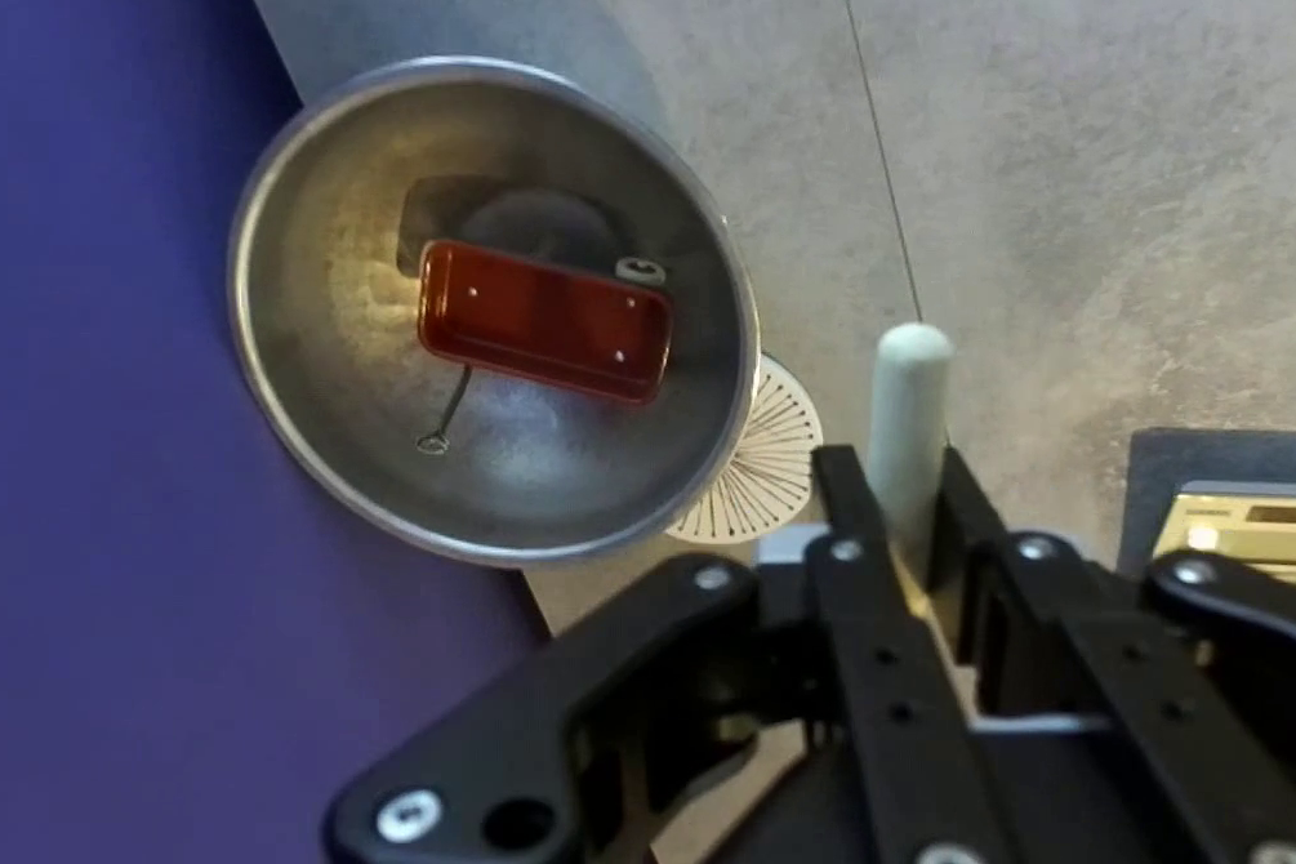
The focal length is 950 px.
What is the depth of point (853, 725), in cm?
8.7
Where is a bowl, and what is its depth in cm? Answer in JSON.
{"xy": [466, 150], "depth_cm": 37.3}
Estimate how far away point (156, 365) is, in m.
0.32
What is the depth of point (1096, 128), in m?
0.36
